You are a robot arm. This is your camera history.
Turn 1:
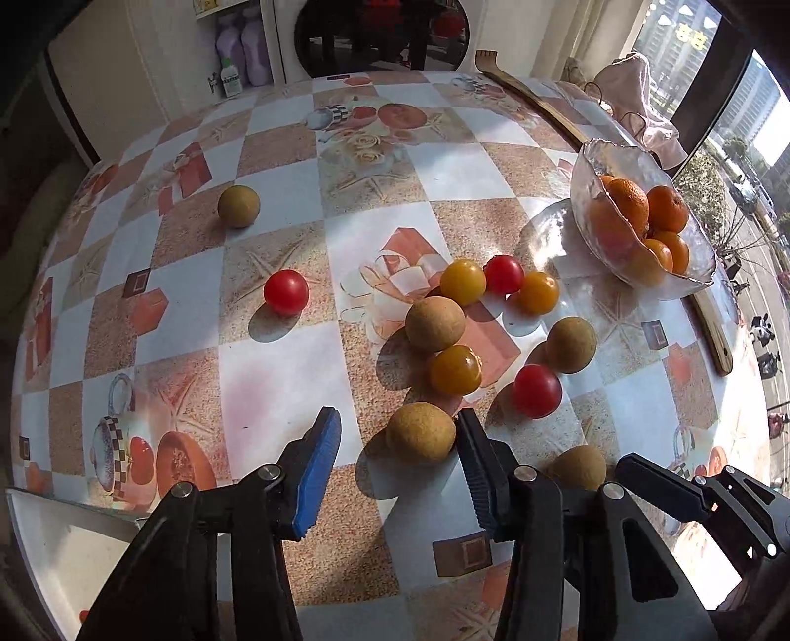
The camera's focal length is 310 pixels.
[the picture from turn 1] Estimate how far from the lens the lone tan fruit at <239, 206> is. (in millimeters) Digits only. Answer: 146
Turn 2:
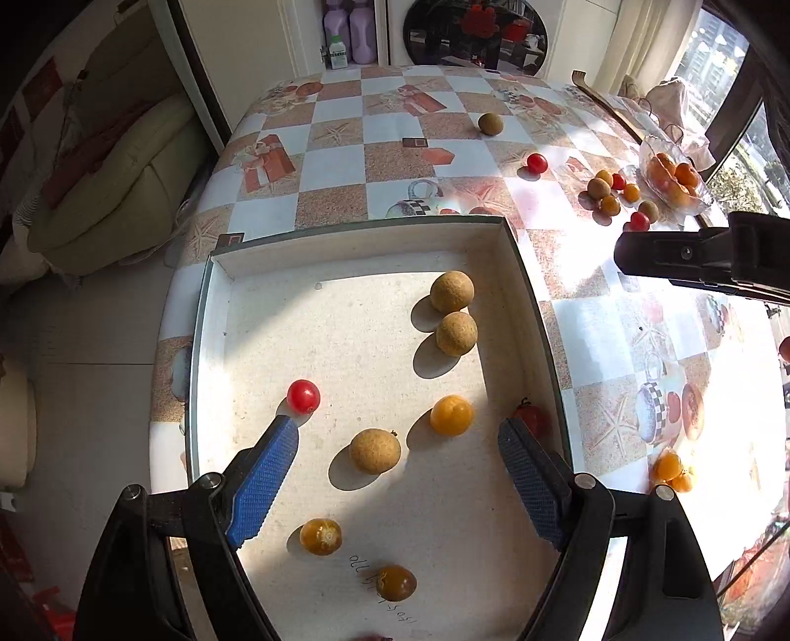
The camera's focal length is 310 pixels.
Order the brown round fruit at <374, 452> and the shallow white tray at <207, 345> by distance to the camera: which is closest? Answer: brown round fruit
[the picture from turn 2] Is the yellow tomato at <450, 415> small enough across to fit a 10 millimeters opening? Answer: no
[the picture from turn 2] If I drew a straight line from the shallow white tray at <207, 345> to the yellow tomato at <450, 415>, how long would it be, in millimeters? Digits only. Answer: 157
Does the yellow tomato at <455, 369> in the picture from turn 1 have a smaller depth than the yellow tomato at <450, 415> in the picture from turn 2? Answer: yes
